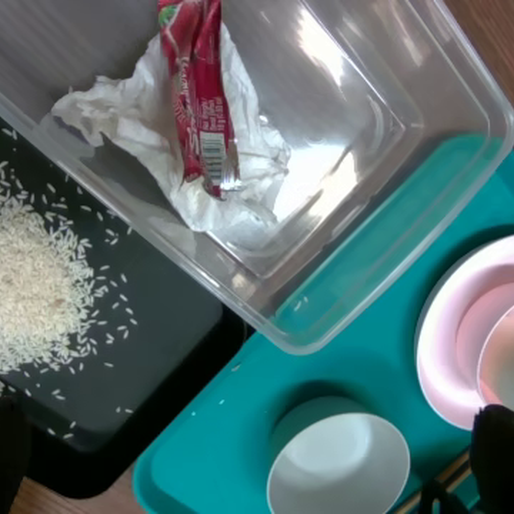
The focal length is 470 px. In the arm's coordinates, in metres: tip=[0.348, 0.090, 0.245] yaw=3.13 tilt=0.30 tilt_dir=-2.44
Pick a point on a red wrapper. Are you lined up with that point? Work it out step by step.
Red wrapper: pixel (192, 80)
Spot straight below the gripper: (175, 225)
Error right in the picture: about 0.011 m
Error up in the picture: about 0.087 m
Picture right, in the arm's axes = (cos(yaw), sin(yaw)) = (cos(3.13), sin(3.13)) = (-1.000, 0.012)
Picture up, in the arm's axes = (-sin(yaw), cos(yaw)) = (-0.012, -1.000)
Move = error right * picture right + error up * picture up = 0.011 * (-1.000, 0.012) + 0.087 * (-0.012, -1.000) = (-0.012, -0.087) m
Goal = tip + move = (0.348, 0.090) + (-0.012, -0.087) = (0.336, 0.003) m
Distance to move = sqrt((-0.012)^2 + (-0.087)^2) = 0.088 m
Lined up (within 0.02 m)? 0.088 >= 0.02, so no
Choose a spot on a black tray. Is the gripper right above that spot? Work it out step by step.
Black tray: pixel (77, 464)
Spot straight below the gripper: (175, 225)
Error right in the picture: about -0.080 m
Error up in the picture: about -0.193 m
Picture right, in the arm's axes = (cos(yaw), sin(yaw)) = (cos(3.13), sin(3.13)) = (-1.000, 0.012)
Picture up, in the arm's axes = (-sin(yaw), cos(yaw)) = (-0.012, -1.000)
Move = error right * picture right + error up * picture up = -0.080 * (-1.000, 0.012) + (-0.193) * (-0.012, -1.000) = (0.082, 0.192) m
Goal = tip + move = (0.348, 0.090) + (0.082, 0.192) = (0.430, 0.282) m
Distance to move = sqrt(0.082^2 + 0.192^2) = 0.209 m
Lined up (within 0.02 m)? 0.209 >= 0.02, so no
